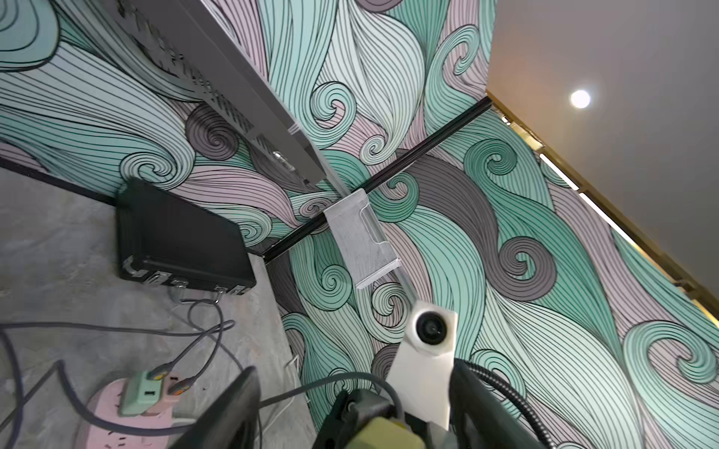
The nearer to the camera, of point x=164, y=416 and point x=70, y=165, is point x=164, y=416.
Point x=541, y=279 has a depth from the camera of 26.6 inches.
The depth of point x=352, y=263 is 30.5 inches.
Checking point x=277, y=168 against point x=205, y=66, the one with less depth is point x=205, y=66.
